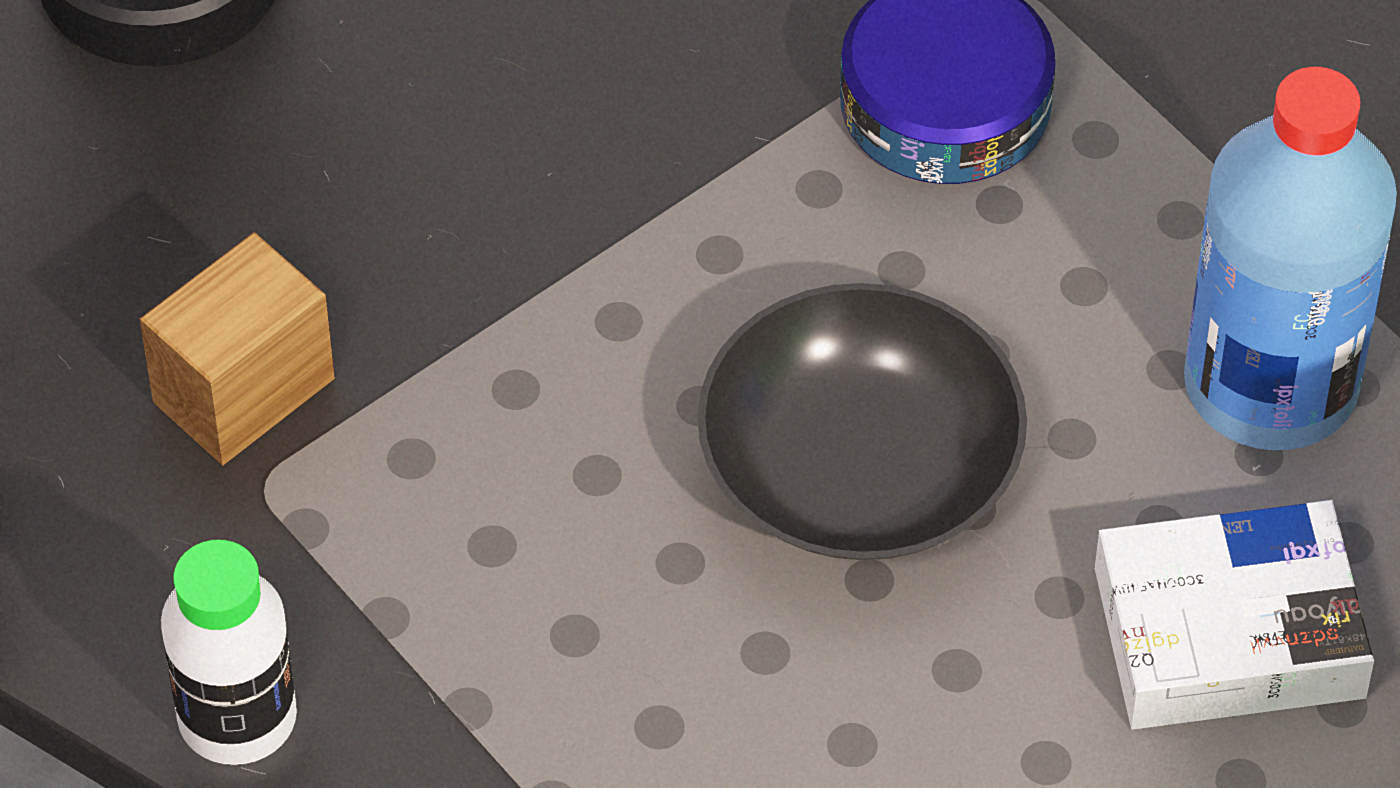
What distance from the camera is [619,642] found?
6.313 ft

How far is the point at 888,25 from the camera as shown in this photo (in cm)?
204.2

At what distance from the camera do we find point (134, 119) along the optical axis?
2062 mm

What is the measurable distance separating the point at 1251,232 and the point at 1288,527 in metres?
0.12

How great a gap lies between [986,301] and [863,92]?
97 mm

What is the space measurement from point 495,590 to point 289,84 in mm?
257

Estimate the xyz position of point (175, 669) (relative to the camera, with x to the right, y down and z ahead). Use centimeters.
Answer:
(-19.0, 10.0, 185.6)

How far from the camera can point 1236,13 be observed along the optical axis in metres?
2.09

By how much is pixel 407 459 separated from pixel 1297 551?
34.1cm

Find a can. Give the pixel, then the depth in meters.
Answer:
(947,86), 2.025 meters

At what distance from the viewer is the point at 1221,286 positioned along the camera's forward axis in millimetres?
1906

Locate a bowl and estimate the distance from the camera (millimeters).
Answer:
[862, 421], 1974 millimeters

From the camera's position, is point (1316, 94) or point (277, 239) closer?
point (1316, 94)

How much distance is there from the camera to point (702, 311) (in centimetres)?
200.8

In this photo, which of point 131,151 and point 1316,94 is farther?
point 131,151

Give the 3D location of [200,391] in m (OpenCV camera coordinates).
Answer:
(-0.188, -0.001, 1.936)

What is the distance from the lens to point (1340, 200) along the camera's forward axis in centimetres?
186.0

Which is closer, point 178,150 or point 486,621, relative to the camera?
point 486,621

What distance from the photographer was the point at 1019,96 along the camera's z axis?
2.02 metres
